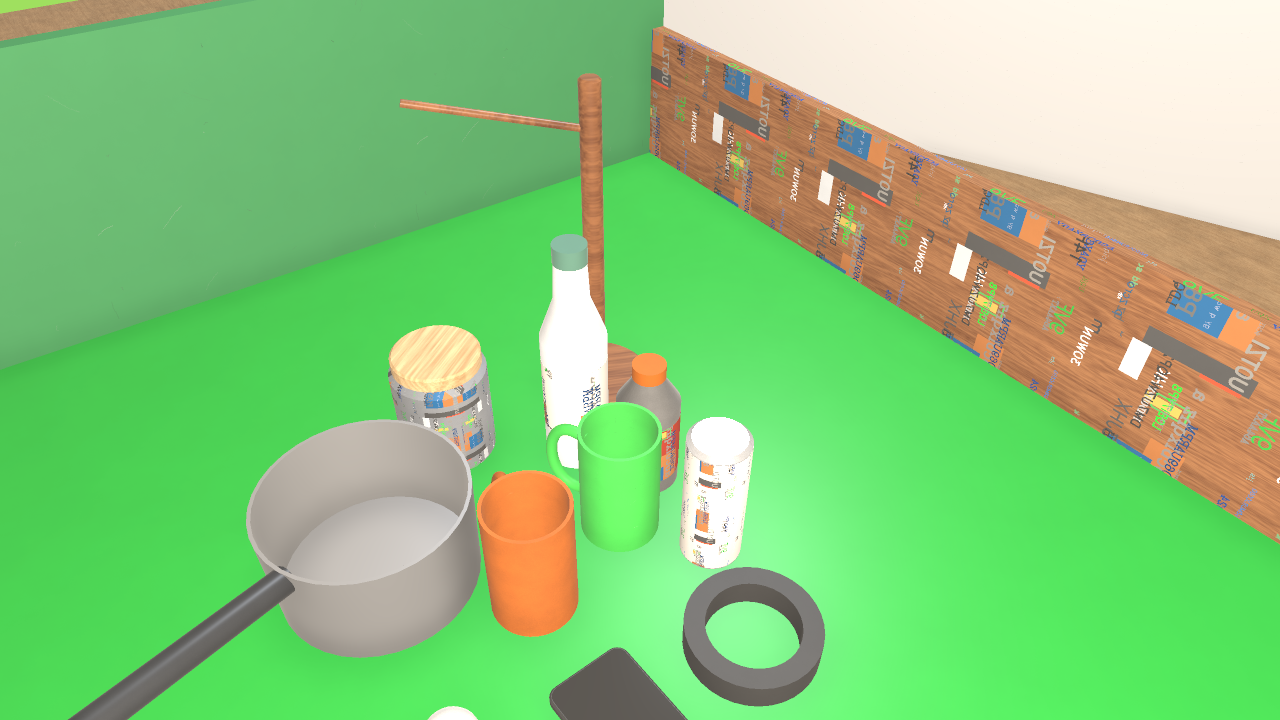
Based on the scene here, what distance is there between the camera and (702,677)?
678mm

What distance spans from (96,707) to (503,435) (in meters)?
0.420

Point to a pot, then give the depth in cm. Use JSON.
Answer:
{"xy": [341, 533], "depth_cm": 78.5}

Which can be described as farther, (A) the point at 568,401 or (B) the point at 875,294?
(B) the point at 875,294

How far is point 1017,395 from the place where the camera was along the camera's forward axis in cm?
94.2

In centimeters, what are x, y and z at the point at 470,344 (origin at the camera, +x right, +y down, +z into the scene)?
(-15.2, -1.4, 80.7)

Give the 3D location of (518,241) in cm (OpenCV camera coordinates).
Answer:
(-15.7, -15.3, 116.0)

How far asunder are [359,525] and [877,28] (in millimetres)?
2652

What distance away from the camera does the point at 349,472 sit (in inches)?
30.99

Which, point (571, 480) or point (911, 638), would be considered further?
point (571, 480)

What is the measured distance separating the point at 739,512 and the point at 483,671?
23.4 centimetres

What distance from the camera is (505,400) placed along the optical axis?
926 millimetres

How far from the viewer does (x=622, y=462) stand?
70.8cm

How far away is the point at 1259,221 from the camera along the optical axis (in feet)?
8.664

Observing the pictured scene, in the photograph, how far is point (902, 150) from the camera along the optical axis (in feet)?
3.174

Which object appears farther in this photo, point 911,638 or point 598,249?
point 598,249

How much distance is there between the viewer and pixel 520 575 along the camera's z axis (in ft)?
2.176

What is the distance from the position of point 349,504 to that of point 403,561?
85mm
